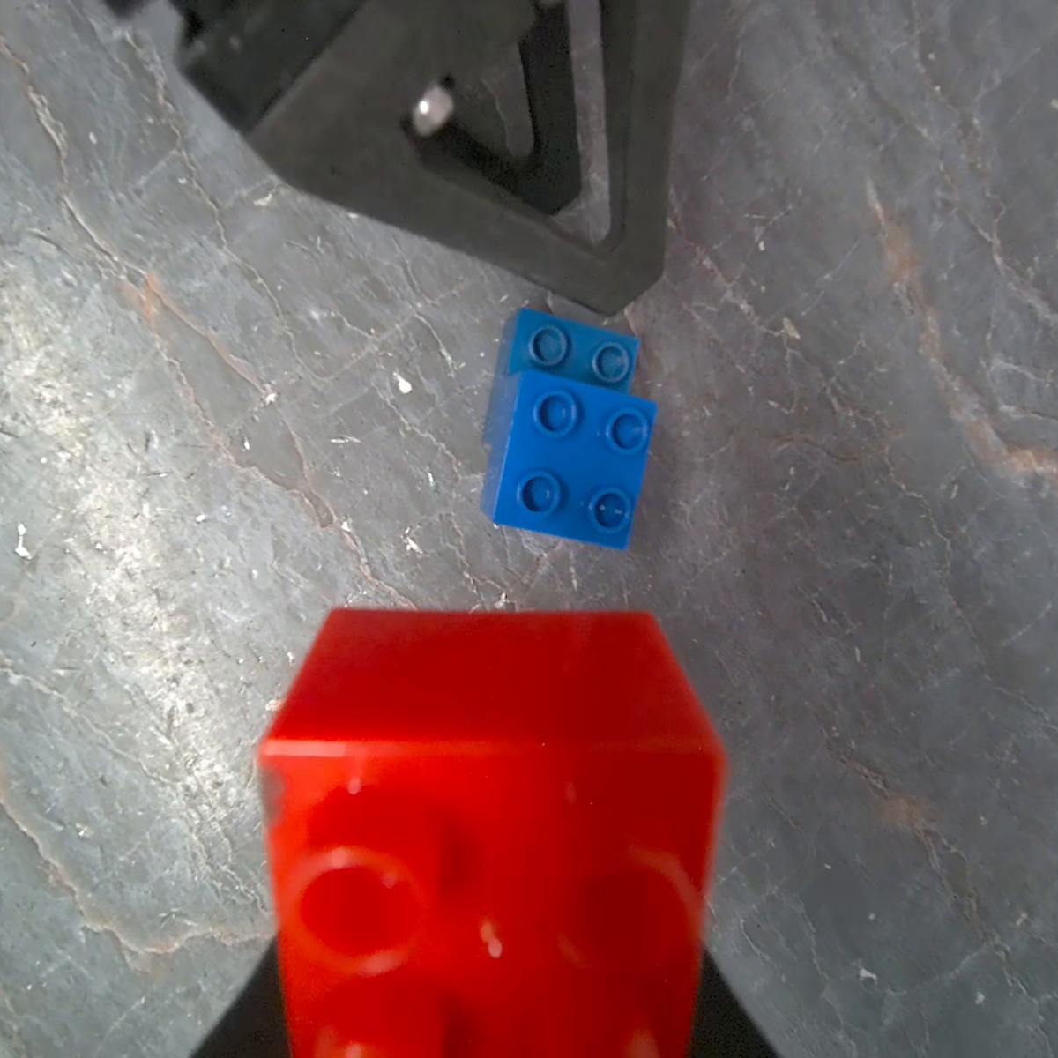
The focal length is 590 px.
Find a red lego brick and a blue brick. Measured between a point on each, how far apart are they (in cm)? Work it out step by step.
Red lego brick: pixel (419, 865), depth ≈ 5.2 cm
Blue brick: pixel (566, 431), depth ≈ 13.4 cm
Difference across the image ≈ 5.2 cm
Depth difference = 13.4 - 5.2 = 8.2 cm
Straight-line distance = √(difference across the image² + depth difference²) = √(5.2² + 8.2²) = 9.7 cm
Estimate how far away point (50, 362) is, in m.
0.146
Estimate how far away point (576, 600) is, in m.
0.172
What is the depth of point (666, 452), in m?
0.171
